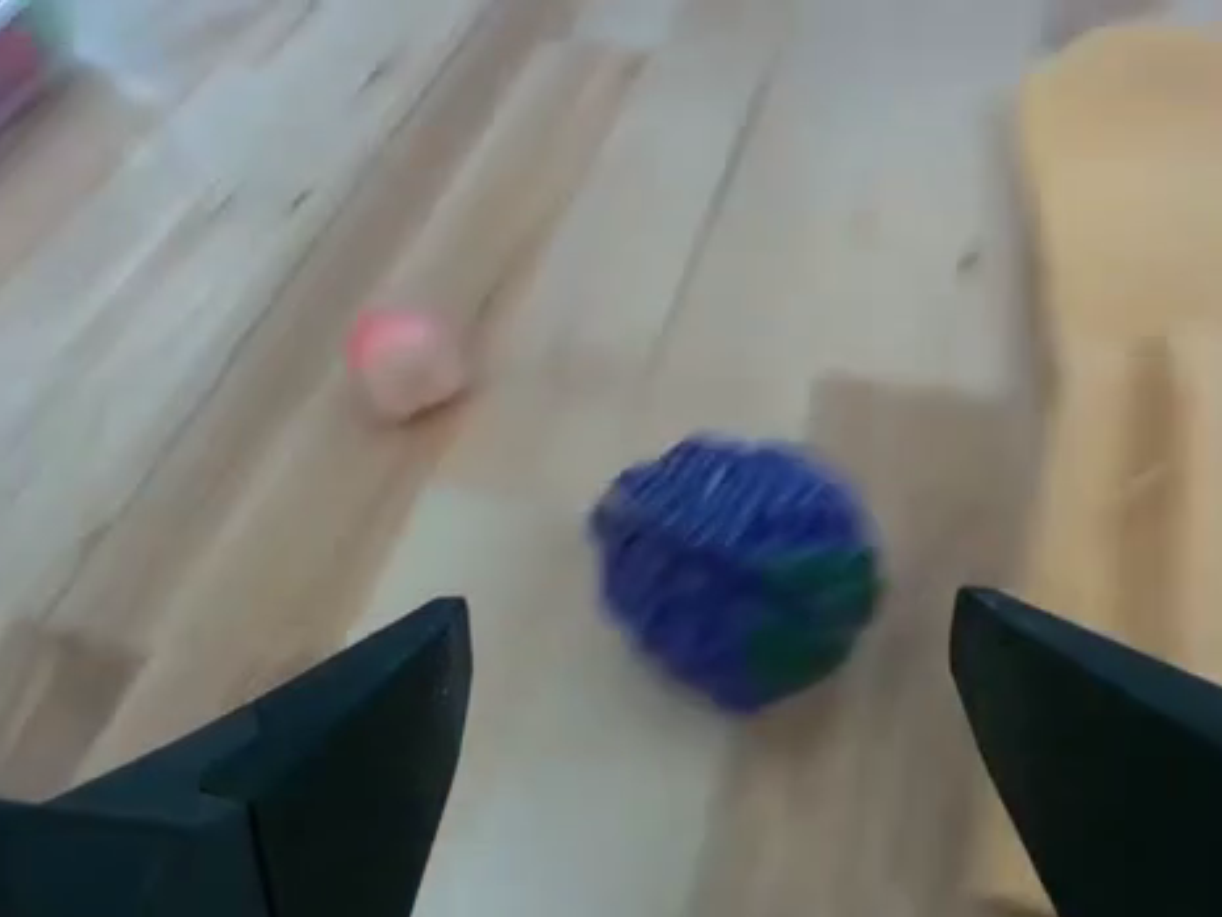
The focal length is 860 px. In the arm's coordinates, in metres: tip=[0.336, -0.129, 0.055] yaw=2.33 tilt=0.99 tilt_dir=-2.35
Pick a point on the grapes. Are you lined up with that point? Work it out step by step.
Grapes: at (737, 571)
Spot straight below the gripper: (703, 791)
Error right in the image ≈ 0.006 m
Error up in the image ≈ 0.021 m
Image right, in the arm's axes = (cos(yaw), sin(yaw)) = (cos(2.33), sin(2.33)) = (-0.688, 0.725)
Image up, in the arm's axes = (-sin(yaw), cos(yaw)) = (-0.725, -0.688)
Move = error right · image right + error up · image up = 0.006 · (-0.688, 0.725) + 0.021 · (-0.725, -0.688) = (-0.019, -0.010) m
New position = tip + move = (0.336, -0.129) + (-0.019, -0.010) = (0.317, -0.139) m
Distance to move = √((-0.019)² + (-0.010)²) = 0.021 m
Lined up (within 0.02 m)? 0.021 ≥ 0.02, so no
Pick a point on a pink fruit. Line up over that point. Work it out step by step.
Pink fruit: at (406, 356)
Spot straight below the gripper: (703, 791)
Error right in the image ≈ -0.068 m
Error up in the image ≈ 0.100 m
Image right, in the arm's axes = (cos(yaw), sin(yaw)) = (cos(2.33), sin(2.33)) = (-0.688, 0.725)
Image up, in the arm's axes = (-sin(yaw), cos(yaw)) = (-0.725, -0.688)
Move = error right · image right + error up · image up = -0.068 · (-0.688, 0.725) + 0.100 · (-0.725, -0.688) = (-0.026, -0.118) m
New position = tip + move = (0.336, -0.129) + (-0.026, -0.118) = (0.310, -0.247) m
Distance to move = √((-0.026)² + (-0.118)²) = 0.121 m
Already lined up (within 0.02 m)? 0.121 ≥ 0.02, so no
